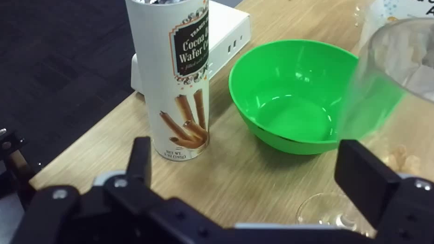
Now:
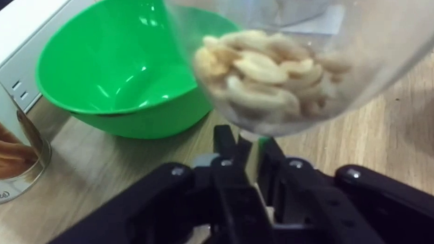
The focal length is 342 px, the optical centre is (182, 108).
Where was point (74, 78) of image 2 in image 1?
[242, 93]
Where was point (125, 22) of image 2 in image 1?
[281, 60]
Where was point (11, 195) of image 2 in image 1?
[185, 158]
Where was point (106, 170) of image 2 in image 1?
[250, 163]
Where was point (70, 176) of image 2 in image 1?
[224, 158]
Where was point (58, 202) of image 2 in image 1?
[217, 173]
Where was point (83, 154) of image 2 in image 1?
[233, 146]
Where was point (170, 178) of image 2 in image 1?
on the gripper
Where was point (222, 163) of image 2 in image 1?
on the gripper
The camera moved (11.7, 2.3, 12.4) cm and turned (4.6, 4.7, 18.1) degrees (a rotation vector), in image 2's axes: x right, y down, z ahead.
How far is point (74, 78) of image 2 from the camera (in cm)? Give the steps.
In image 1: (242, 93)
Lens distortion: small
Without the rotation = (242, 93) rotated by (-4.6, -4.7, -18.1) degrees = (211, 107)
Shift in x = 211 - 74 = 137 px
Pixels from centre = 211 - 182 = 29 px
Depth = (focal length · move right - pixels from centre · move ahead) / shift = (342 · 11.7 - 29 · 12.4) / 137 = (4001.4 - 359.6) / 137 = 3641.8 / 137 = 26.6 cm
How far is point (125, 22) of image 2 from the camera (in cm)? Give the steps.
In image 1: (281, 60)
Lens distortion: small
Without the rotation = (281, 60) rotated by (-4.6, -4.7, -18.1) degrees = (236, 65)
Shift in x = 236 - 125 = 111 px
Pixels from centre = 236 - 182 = 54 px
Depth = (focal length · move right - pixels from centre · move ahead) / shift = (342 · 11.7 - 54 · 12.4) / 111 = (4001.4 - 669.6) / 111 = 3331.8 / 111 = 30.0 cm
